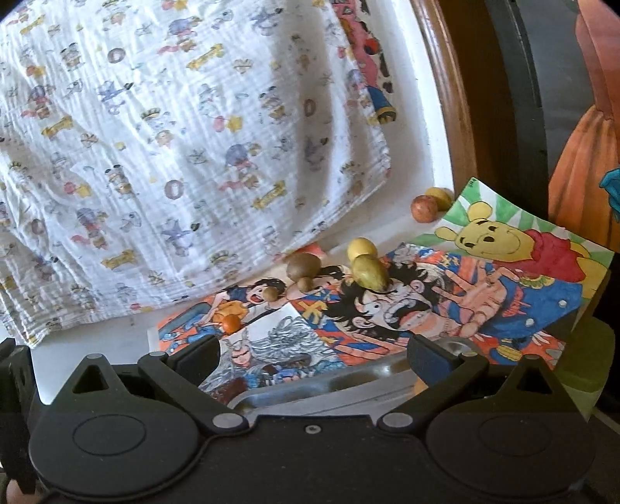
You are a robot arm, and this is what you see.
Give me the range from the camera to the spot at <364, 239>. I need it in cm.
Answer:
That's 51 cm.
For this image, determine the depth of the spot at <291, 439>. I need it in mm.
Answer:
Close to 51 mm.
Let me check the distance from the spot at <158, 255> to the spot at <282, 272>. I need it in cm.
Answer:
approx 25 cm
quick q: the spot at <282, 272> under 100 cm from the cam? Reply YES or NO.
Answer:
YES.
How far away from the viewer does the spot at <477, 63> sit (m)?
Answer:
0.46 m, roughly.
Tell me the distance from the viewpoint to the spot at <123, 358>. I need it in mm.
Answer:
Estimated at 483 mm.
